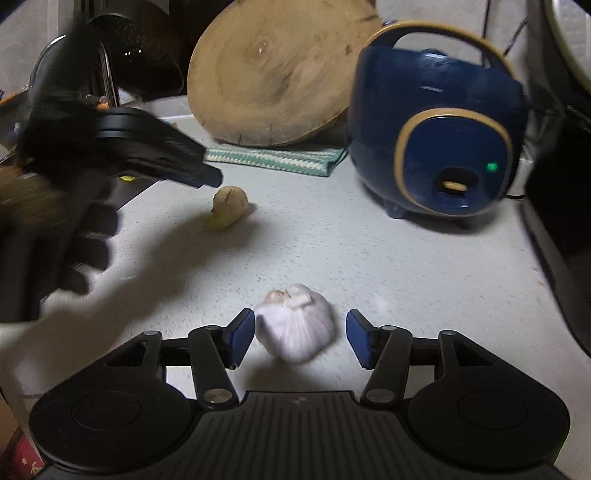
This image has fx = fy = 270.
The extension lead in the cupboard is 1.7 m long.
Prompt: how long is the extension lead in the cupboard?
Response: 1.7 m

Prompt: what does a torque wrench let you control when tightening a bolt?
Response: It lets you control how much torque is applied to the bolt.

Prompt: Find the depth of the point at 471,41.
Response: 19.5 cm.

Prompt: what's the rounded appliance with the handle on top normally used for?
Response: It looks like a rice cooker, which is normally used for cooking rice.

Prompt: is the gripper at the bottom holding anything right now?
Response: It doesn't look like it's holding anything; a garlic bulb sits between its open jaws.

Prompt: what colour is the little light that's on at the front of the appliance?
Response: The light is green.

